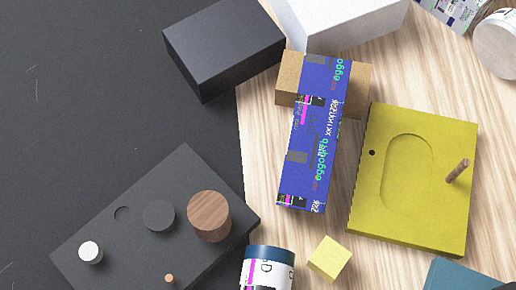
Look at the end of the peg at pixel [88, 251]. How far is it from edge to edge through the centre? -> 2.1 cm.
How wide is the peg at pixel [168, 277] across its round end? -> 0.8 cm.
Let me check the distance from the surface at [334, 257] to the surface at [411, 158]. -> 15.5 cm.
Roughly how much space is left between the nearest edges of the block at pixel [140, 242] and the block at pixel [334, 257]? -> 6.9 cm.
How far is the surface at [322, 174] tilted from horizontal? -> 18 deg.
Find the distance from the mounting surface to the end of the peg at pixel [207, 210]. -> 5.5 cm.
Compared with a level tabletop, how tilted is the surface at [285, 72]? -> 0 deg.
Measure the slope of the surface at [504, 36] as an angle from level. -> 90 deg.
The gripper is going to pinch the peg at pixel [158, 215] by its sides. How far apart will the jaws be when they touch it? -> 3.5 cm.
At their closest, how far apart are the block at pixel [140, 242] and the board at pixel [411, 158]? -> 9.5 cm.
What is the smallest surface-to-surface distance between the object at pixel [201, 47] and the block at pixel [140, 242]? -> 5.9 cm.
